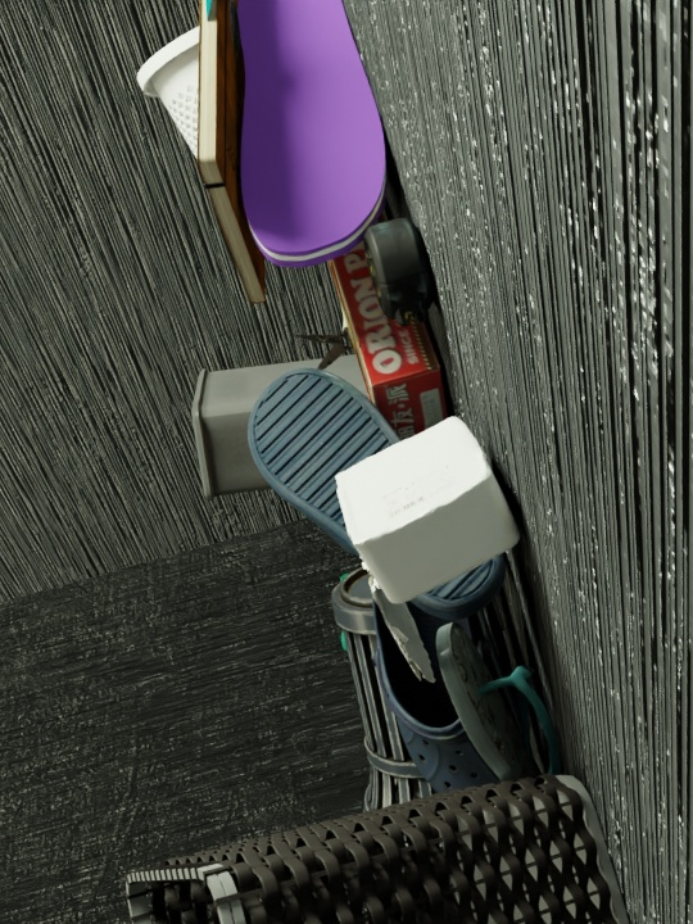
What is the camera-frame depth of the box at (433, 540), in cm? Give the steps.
Opposite edges: (336, 477), (433, 681)
True size across the line of sight ≈ 14.5 cm
Apparent size = √((433 − 336)² + (681 − 477)²) = 226 px
Focal length ≈ 1180 px
Depth = focal length × true size / apparent size = 1180 × 14.5 / 226 = 75.7 cm
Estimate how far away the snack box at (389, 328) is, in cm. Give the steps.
Opposite edges: (370, 226), (424, 429)
True size across the line of sight ≈ 18.1 cm
Apparent size = √((424 − 370)² + (429 − 226)²) = 210 px
Depth = focal length × true size / apparent size = 1180 × 18.1 / 210 = 101.7 cm
